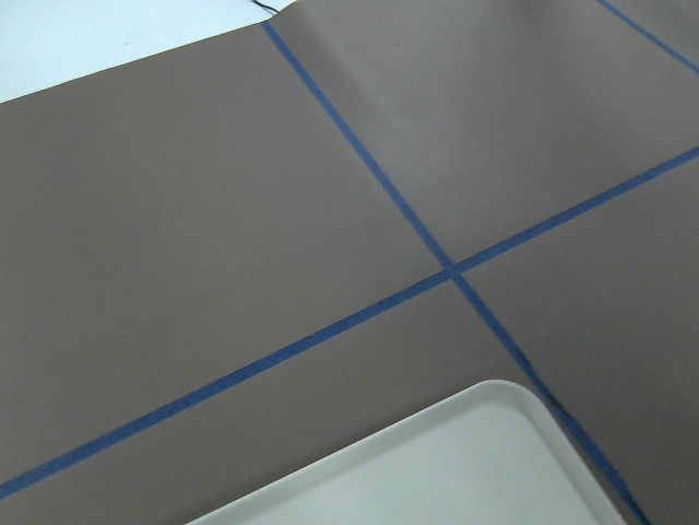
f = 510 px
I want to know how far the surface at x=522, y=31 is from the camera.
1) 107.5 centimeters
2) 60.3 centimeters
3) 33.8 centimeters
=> 2
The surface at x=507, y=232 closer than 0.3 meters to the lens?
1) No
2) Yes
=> 1
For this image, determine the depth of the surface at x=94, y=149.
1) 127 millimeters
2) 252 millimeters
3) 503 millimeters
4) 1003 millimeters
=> 3
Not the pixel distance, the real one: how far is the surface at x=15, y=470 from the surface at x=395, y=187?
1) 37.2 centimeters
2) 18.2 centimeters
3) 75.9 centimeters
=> 1
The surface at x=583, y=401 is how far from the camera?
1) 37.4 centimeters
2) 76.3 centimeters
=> 1
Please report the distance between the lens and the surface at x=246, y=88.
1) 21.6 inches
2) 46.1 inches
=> 1
